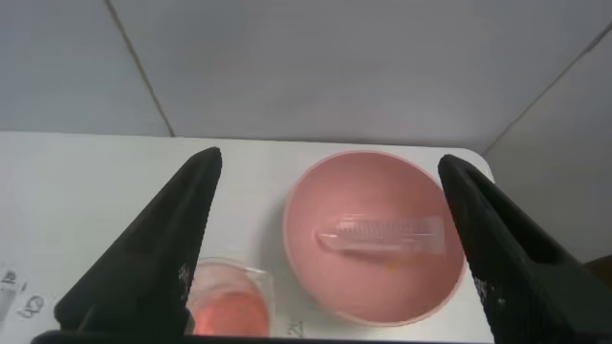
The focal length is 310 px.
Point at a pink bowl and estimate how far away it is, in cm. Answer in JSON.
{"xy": [381, 292], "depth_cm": 28.0}
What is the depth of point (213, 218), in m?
0.322
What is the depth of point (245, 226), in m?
0.319
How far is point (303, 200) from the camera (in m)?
0.275
